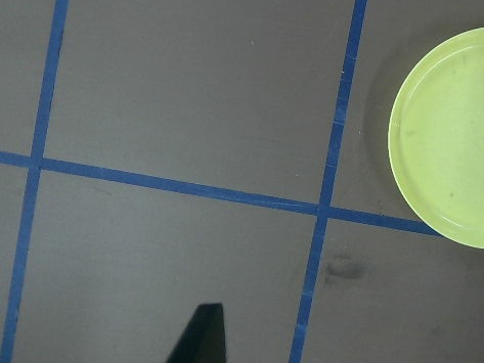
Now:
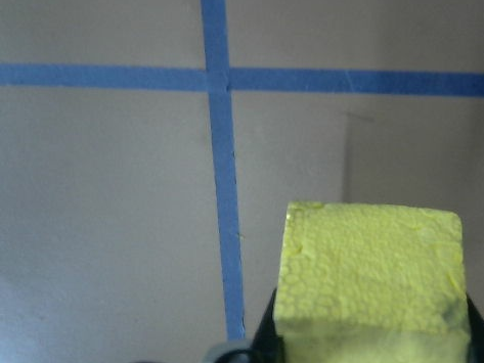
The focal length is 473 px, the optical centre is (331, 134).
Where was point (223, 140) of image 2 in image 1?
[31, 201]
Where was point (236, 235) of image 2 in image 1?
[26, 256]
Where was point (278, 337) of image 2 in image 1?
on the gripper
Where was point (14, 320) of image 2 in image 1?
out of view
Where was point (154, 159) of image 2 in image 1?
out of view
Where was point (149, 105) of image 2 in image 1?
out of view
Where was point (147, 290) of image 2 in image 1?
out of view
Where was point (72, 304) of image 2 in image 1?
out of view
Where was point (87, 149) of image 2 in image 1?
out of view
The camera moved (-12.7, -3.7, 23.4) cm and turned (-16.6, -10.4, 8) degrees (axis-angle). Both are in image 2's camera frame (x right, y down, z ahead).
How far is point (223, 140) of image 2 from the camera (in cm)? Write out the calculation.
Same point in image 1: (31, 201)
Lens distortion: small
Without the rotation = (31, 201) rotated by (16.6, 10.4, -8) degrees = (144, 95)
Parallax in x = 144 − 223 = -79 px
Pixels from centre = 144 − 331 = -187 px
Depth = (focal length × move right − pixels from centre × move ahead) ÷ parallax = (473 × (-12.7) − (-187) × 23.4) ÷ (-79) = (-6007.1 − (-4375.8)) ÷ (-79) = -1631.3 ÷ (-79) = 20.6 cm
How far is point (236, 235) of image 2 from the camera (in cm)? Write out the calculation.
Same point in image 1: (26, 256)
Lens distortion: small
Without the rotation = (26, 256) rotated by (16.6, 10.4, -8) degrees = (153, 142)
Parallax in y = 142 − 235 = -93 px
Pixels from centre = 142 − 134 = 8 px
Depth = (focal length × move down − pixels from centre × move ahead) ÷ parallax = (473 × (-3.7) − 8 × 23.4) ÷ (-93) = (-1750.1 − 187.2) ÷ (-93) = -1937.3 ÷ (-93) = 20.8 cm
